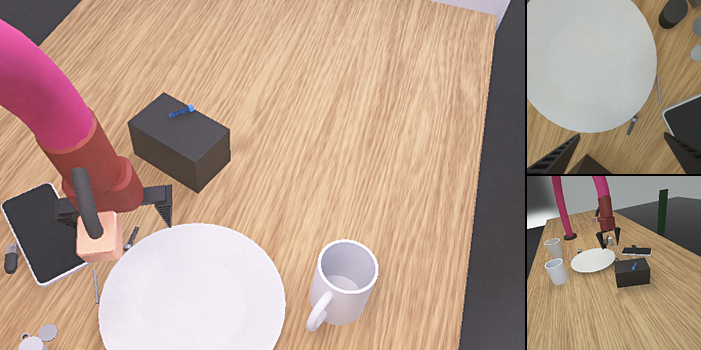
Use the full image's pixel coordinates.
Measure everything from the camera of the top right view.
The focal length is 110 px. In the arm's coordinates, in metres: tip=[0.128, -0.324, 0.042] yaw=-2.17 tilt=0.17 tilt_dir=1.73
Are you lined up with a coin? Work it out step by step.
Coin: pixel (698, 53)
Going straight down, the gripper lands at: (625, 111)
Offset right in the image ≈ 0.099 m
Offset up in the image ≈ 0.084 m
Image right, in the arm's axes = (cos(yaw), sin(yaw)) = (cos(-2.17), sin(-2.17)) = (-0.564, -0.826)
Image up, in the arm's axes = (-sin(yaw), cos(yaw)) = (0.826, -0.564)
Move = offset right * image right + offset up * image up = 0.099 * (-0.564, -0.826) + 0.084 * (0.826, -0.564) = (0.014, -0.129) m
New position = tip + move = (0.128, -0.324) + (0.014, -0.129) = (0.142, -0.453) m
Distance to move = sqrt(0.014^2 + (-0.129)^2) = 0.130 m
Lined up (within 0.02 m)? 0.130 >= 0.02, so no
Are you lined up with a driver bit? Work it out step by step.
Driver bit: pixel (658, 89)
Going straight down, the gripper lands at: (625, 111)
Offset right in the image ≈ 0.050 m
Offset up in the image ≈ 0.032 m
Image right, in the arm's axes = (cos(yaw), sin(yaw)) = (cos(-2.17), sin(-2.17)) = (-0.564, -0.826)
Image up, in the arm's axes = (-sin(yaw), cos(yaw)) = (0.826, -0.564)
Move = offset right * image right + offset up * image up = 0.050 * (-0.564, -0.826) + 0.032 * (0.826, -0.564) = (-0.002, -0.059) m
New position = tip + move = (0.128, -0.324) + (-0.002, -0.059) = (0.126, -0.383) m
Distance to move = sqrt((-0.002)^2 + (-0.059)^2) = 0.059 m
Lined up (within 0.02 m)? 0.059 >= 0.02, so no
